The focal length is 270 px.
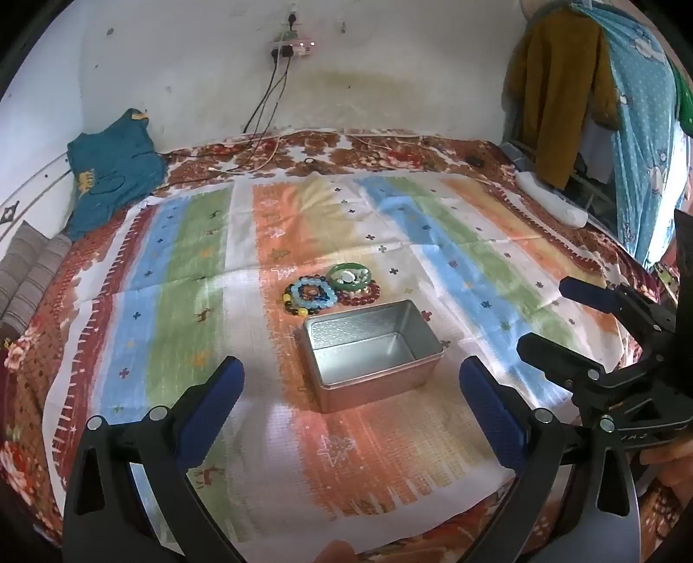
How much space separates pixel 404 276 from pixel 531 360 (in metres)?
0.355

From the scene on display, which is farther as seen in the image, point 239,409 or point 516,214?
point 516,214

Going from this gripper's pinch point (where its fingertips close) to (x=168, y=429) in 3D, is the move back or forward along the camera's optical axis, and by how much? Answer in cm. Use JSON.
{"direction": "back", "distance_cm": 7.2}

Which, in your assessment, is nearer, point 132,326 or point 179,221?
point 132,326

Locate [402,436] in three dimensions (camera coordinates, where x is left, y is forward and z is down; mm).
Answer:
(-56, 253, 164)

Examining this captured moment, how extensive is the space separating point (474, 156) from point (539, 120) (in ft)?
1.395

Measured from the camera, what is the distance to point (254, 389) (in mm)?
279

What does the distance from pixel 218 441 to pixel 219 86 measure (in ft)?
3.716

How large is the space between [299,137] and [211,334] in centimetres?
88.9

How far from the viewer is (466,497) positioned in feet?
0.610

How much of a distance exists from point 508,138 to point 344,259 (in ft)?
4.501

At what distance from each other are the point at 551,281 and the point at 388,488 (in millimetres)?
572

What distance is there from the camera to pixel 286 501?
18.5 centimetres

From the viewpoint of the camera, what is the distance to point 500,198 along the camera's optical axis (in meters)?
0.852

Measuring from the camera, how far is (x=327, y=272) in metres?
0.459

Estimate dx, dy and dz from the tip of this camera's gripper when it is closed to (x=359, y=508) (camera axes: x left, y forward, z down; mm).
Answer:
(-8, 52, 171)

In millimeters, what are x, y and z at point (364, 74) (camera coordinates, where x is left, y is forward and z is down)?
(-55, 847, -875)

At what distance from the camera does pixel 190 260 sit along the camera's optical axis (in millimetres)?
439

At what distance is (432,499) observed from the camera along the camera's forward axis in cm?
18.8

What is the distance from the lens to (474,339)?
36.1 cm

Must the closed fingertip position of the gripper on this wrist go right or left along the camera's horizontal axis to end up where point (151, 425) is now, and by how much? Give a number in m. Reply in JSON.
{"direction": "left", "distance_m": 0.062}

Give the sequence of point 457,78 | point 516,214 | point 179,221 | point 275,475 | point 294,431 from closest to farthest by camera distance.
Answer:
point 275,475 → point 294,431 → point 179,221 → point 516,214 → point 457,78

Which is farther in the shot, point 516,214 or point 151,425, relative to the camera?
point 516,214

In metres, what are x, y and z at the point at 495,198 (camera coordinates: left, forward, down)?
(-0.534, 0.843, -0.321)

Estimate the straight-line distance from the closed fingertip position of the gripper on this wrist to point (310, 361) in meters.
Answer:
0.174

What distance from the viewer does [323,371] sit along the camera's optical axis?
0.312 m

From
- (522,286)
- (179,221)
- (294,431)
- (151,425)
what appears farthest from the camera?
(179,221)
